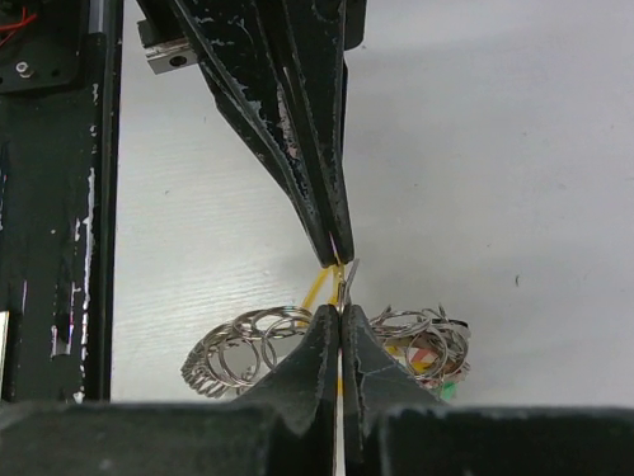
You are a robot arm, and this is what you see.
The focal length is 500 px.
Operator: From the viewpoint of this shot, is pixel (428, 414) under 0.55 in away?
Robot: No.
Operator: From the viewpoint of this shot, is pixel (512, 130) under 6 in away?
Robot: No.
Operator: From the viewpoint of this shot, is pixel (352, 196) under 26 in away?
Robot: Yes.
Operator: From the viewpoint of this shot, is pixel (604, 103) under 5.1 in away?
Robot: No.
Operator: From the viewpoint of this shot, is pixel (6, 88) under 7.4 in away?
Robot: No.
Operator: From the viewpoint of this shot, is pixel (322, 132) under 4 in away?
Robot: No.
